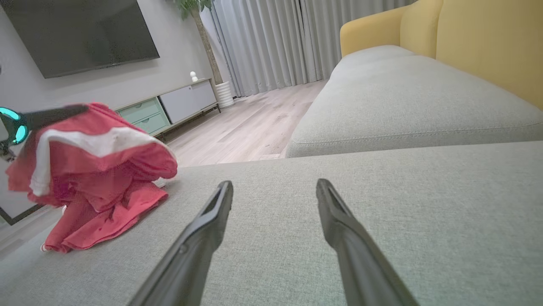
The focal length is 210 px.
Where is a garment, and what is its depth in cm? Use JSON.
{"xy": [93, 170], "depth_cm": 30.6}
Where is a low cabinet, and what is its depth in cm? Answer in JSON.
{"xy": [178, 106], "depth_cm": 237.4}
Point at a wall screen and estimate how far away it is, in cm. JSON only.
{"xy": [81, 34], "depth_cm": 175.8}
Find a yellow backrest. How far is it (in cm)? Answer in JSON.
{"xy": [488, 38], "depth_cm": 61.4}
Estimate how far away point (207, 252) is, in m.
0.076
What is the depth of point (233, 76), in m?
3.805
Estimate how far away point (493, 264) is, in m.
0.136
